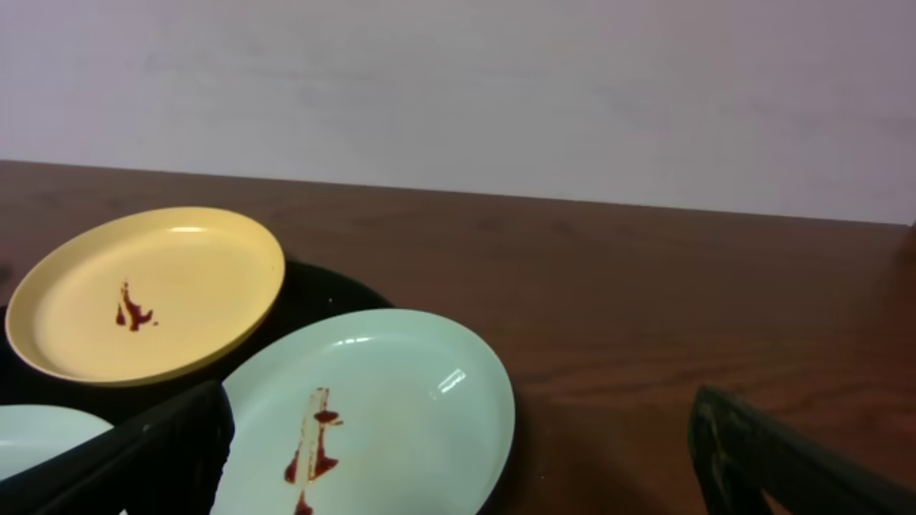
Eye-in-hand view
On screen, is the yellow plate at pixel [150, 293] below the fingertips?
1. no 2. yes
1
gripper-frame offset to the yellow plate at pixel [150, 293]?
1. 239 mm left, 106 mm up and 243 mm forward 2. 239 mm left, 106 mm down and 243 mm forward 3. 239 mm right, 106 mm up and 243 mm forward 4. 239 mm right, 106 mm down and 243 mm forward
2
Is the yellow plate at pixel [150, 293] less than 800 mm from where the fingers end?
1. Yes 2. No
1
